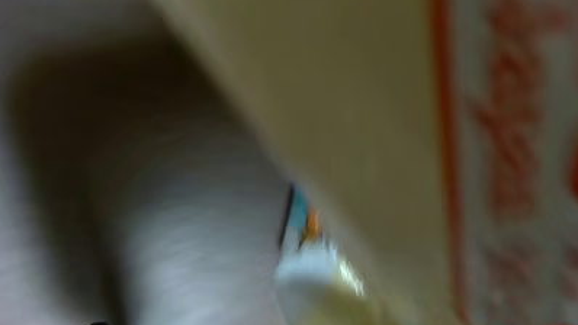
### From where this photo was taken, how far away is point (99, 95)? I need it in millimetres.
84

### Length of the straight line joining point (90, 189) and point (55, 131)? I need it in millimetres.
12

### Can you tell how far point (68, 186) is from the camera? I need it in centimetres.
8.9

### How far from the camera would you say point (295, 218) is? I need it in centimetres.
9.3

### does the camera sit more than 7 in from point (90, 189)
No.

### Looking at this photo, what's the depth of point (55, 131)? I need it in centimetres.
8.5

